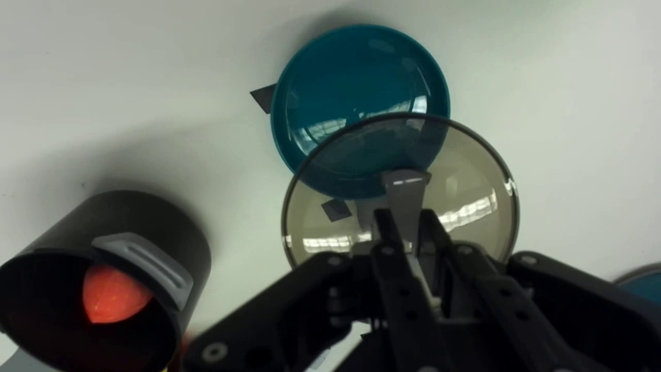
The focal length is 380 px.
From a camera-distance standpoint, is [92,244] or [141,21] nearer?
[92,244]

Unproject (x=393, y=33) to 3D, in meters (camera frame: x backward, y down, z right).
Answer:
(-0.223, -0.091, 0.036)

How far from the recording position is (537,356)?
0.075 m

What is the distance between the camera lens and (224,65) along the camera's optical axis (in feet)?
0.810

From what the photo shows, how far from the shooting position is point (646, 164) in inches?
11.49

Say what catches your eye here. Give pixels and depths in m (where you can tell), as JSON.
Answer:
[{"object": "pink-red toy", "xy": [113, 295], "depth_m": 0.268}, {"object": "blue pan", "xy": [356, 72], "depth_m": 0.245}, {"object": "round see-through lid", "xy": [465, 176]}]

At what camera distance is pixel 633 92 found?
0.265 metres

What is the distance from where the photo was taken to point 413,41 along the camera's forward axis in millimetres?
224

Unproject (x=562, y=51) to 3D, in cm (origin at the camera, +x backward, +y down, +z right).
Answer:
(-25.0, -8.9, 15.1)

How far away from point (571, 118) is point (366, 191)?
0.609 ft

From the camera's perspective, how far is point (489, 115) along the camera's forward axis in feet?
0.883

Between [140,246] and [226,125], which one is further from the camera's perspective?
[226,125]

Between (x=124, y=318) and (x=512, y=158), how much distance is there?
0.313 meters

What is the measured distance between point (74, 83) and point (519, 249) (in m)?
0.360

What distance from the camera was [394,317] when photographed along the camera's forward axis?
8.8 cm

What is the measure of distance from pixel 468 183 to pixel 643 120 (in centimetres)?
19.3

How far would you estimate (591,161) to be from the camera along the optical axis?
289 millimetres

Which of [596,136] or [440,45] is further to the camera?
[596,136]
